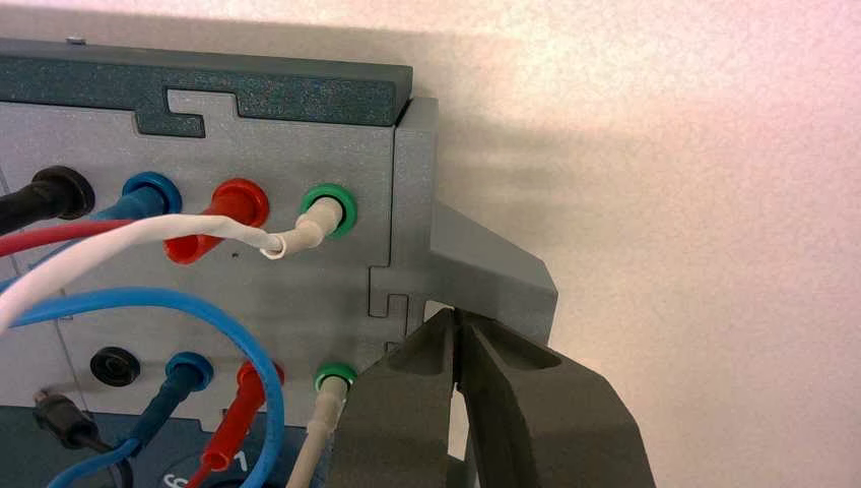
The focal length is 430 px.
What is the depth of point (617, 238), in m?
0.202
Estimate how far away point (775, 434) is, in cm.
24.9
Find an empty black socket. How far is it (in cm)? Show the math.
Position in the image: (115, 364)
Edges: (89, 367), (140, 367)
Size in pixels = 140 - 89 = 51 px
True size: about 1.7 cm
Distance = focal length * true size / size in pixels = 430 * 1.7 / 51 = 14.3 cm
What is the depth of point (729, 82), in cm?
17.2
